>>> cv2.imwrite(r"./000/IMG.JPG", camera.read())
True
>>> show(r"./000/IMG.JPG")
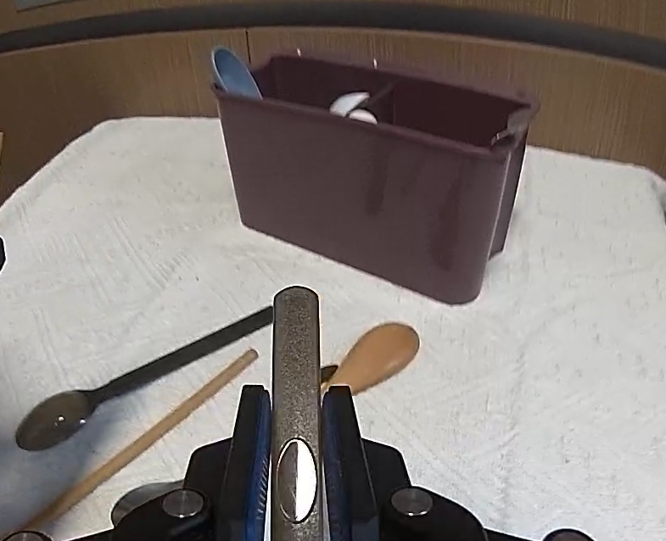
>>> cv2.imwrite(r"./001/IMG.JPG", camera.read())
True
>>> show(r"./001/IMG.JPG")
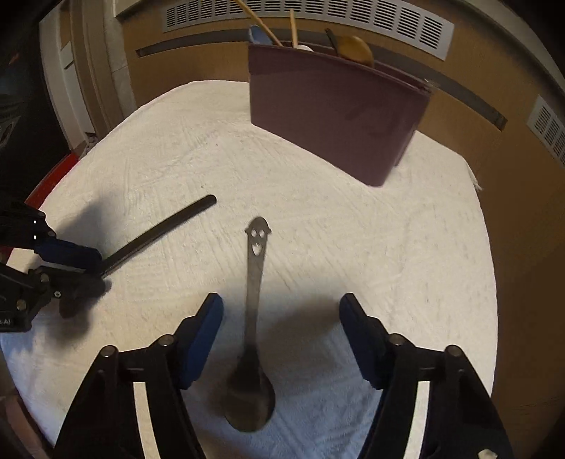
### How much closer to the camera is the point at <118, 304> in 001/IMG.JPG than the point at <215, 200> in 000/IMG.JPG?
0.280 m

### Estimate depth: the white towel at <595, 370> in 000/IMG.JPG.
0.258 m

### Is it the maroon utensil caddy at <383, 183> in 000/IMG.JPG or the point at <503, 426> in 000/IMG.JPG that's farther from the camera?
The maroon utensil caddy at <383, 183> in 000/IMG.JPG

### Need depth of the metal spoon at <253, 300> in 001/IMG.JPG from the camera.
0.124 m

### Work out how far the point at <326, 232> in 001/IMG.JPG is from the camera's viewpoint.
0.155 m

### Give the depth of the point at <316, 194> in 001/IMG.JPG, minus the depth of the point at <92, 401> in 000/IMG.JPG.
-0.075 m

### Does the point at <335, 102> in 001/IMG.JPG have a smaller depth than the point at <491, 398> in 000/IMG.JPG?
Yes

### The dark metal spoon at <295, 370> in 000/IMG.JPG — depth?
0.120 m

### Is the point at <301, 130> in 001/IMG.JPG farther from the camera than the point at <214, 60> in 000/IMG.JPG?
No

